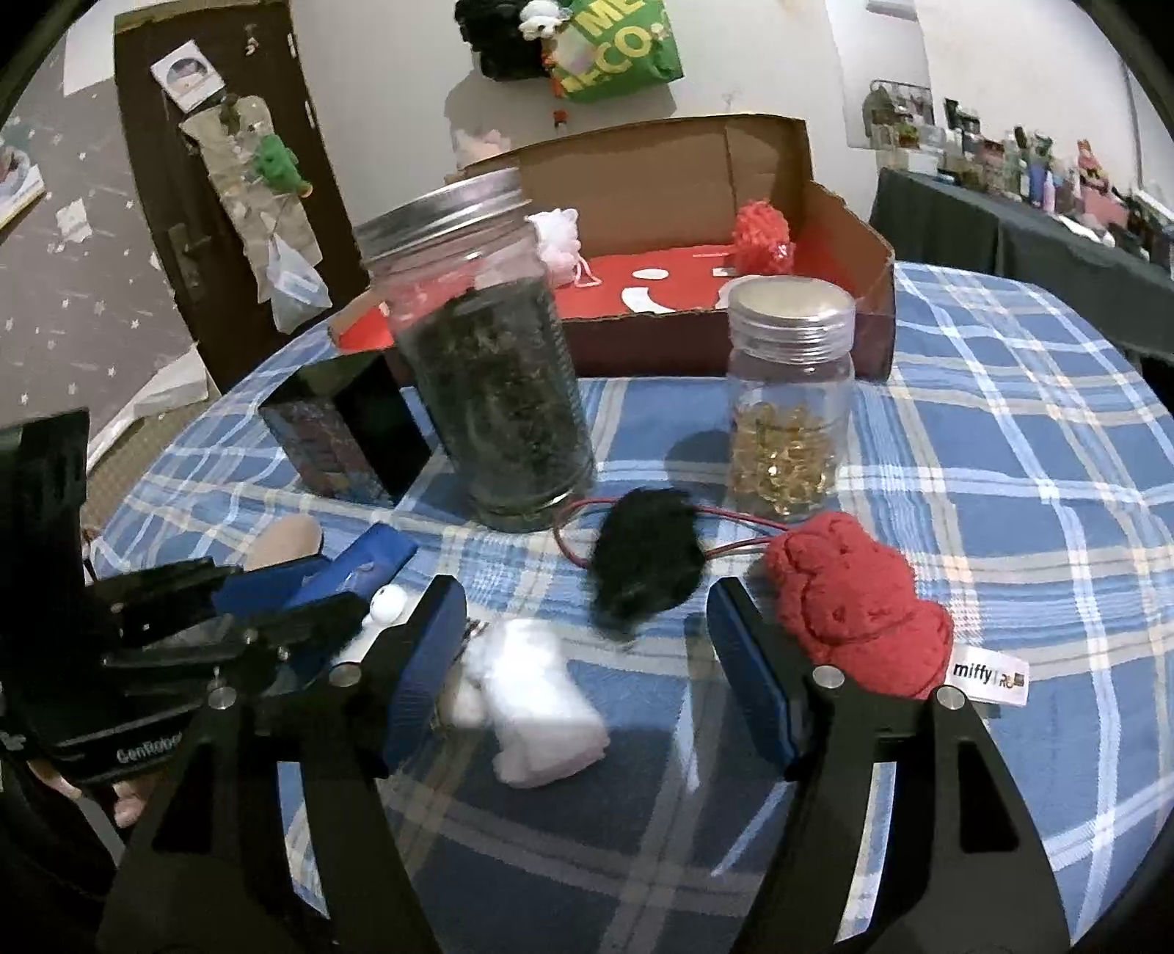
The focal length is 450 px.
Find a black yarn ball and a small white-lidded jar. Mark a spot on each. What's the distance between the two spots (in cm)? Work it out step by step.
Black yarn ball: at (646, 558), depth ≈ 12.6 cm
Small white-lidded jar: at (792, 329), depth ≈ 11.1 cm
Gap across the image ≈ 7.5 cm
Depth gap = 12.6 − 11.1 = 1.5 cm
Straight-line distance = √(gap across the image² + depth gap²) = √(7.5² + 1.5²) = 7.6 cm
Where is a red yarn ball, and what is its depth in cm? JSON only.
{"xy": [764, 249], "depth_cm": 30.3}
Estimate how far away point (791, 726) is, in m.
0.063
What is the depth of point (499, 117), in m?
1.071
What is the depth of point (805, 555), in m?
0.115
